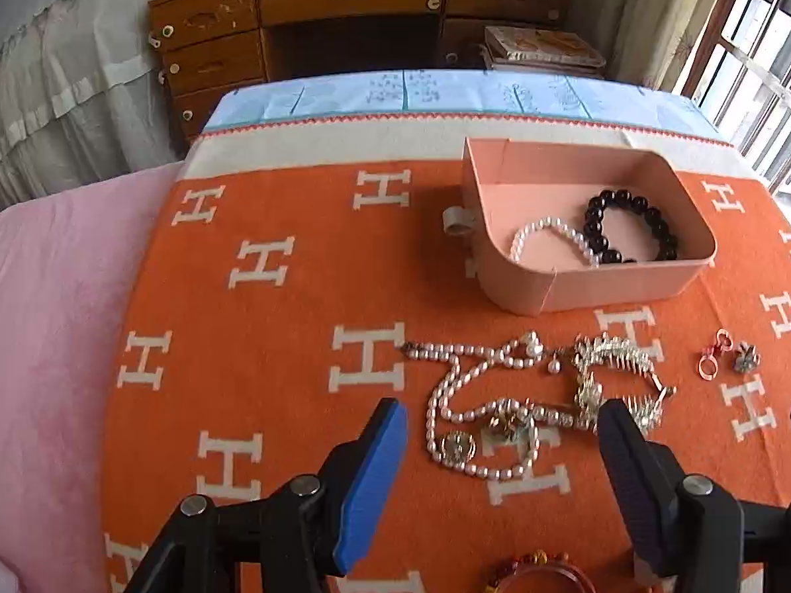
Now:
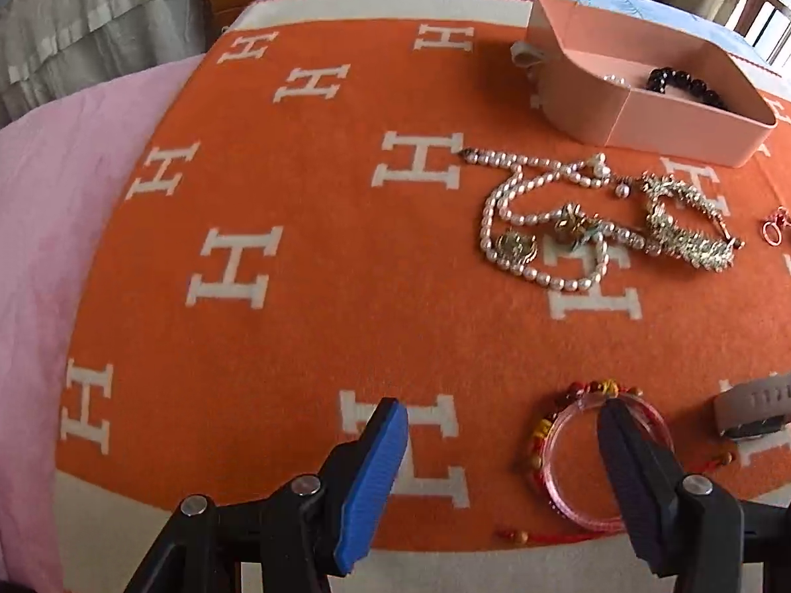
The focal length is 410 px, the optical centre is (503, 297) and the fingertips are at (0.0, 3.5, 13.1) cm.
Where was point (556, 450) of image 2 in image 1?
out of view
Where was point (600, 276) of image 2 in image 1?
[532, 461]
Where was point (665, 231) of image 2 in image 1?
[592, 408]
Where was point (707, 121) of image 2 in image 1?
[638, 276]
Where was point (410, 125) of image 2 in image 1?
[355, 316]
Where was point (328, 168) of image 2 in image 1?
[289, 371]
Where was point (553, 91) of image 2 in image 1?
[485, 263]
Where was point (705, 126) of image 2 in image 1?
[637, 280]
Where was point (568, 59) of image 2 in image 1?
[493, 244]
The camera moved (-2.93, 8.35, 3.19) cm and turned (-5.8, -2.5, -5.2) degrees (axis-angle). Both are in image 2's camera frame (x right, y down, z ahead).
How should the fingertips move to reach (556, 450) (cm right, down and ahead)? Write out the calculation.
Same point in image 1: out of view, so can't triangulate
Depth by eye ≈ 15.9 cm
Right of the camera ≈ 2.2 cm
Down from the camera ≈ 6.3 cm
From the fingertips = (right, down, depth) - fingertips = (2.2, 6.3, 15.9) - (0.0, 3.5, 13.1) = (2.2, 2.8, 2.8) cm
Is that point where the fingertips would close? no
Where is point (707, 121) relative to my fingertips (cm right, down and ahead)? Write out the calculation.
Same point in image 1: (638, 276)
Lens distortion: too large to triangulate
Depth by eye ≈ 22.8 cm
Right of the camera ≈ 13.4 cm
Down from the camera ≈ -11.6 cm
From the fingertips = (right, down, depth) - fingertips = (13.4, -11.6, 22.8) - (0.0, 3.5, 13.1) = (13.4, -15.1, 9.7) cm
Is that point where the fingertips would close? no
